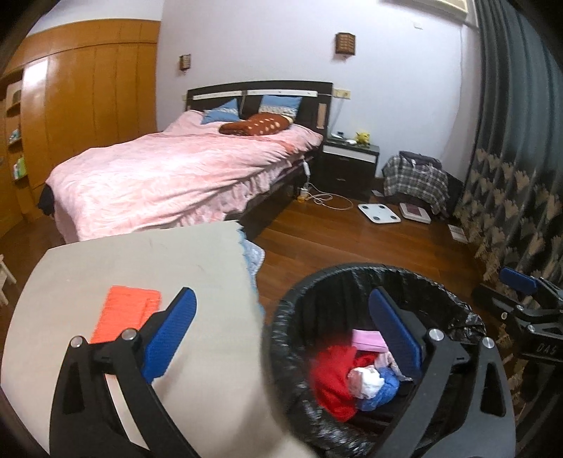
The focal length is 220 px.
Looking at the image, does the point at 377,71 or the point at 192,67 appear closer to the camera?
the point at 377,71

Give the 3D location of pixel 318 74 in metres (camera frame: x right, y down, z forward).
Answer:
(0.349, -1.546, 1.705)

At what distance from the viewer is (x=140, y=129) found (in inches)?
102.94

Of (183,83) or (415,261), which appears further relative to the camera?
(183,83)

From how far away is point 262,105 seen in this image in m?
1.913

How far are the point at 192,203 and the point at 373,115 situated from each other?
72.30 inches

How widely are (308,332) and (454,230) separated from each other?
6.132 feet

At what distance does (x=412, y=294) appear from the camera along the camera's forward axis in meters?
0.341

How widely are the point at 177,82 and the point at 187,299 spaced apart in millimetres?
3482

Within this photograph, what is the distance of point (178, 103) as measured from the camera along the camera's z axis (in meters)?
2.511

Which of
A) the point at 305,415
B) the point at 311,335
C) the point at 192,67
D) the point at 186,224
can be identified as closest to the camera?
the point at 305,415

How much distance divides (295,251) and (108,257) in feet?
3.184

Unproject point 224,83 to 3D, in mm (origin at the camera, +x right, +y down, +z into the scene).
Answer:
(-711, -1789, 2116)

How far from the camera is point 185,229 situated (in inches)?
17.44

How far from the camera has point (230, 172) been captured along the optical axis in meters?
0.923

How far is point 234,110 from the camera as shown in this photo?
2.083 meters

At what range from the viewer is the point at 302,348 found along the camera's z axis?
25.1cm
